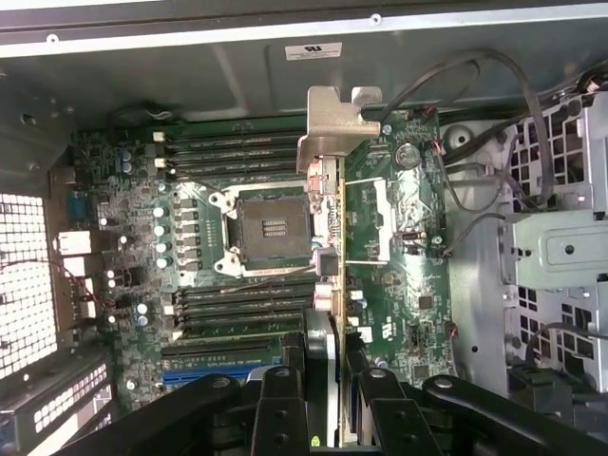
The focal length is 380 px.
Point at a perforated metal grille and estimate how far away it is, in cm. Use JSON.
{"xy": [28, 339], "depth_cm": 24.4}
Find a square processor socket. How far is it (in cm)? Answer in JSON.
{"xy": [273, 225], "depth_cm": 30.7}
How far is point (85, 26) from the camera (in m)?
0.157
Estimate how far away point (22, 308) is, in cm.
24.0
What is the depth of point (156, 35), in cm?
15.9
